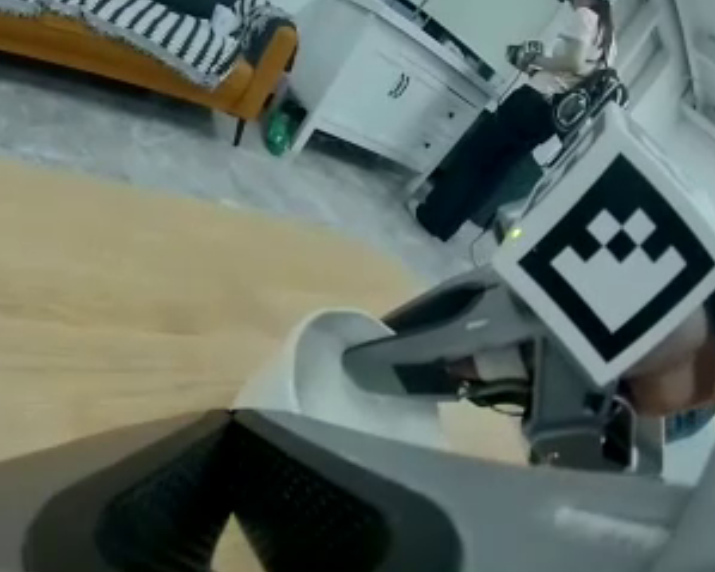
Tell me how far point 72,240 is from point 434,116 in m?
1.951

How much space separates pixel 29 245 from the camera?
188 mm

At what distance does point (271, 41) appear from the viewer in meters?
1.043

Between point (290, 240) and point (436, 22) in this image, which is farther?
point (436, 22)

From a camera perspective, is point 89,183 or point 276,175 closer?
point 89,183

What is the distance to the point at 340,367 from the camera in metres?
0.208

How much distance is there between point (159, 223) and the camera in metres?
0.285

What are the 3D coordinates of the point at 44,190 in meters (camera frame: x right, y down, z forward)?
(-0.257, -0.076, 0.217)

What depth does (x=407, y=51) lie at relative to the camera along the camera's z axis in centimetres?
147.3

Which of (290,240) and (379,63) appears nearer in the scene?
(290,240)

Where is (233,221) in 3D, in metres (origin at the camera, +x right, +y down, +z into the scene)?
(-0.125, -0.066, 0.354)

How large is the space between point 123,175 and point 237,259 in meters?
0.822

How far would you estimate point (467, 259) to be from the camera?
82.59 inches

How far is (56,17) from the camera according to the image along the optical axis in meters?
0.620

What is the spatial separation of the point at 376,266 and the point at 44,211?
1.260 feet

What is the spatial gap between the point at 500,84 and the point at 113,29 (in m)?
2.712

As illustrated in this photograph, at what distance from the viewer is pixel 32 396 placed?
0.150 meters

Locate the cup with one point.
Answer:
(290, 362)
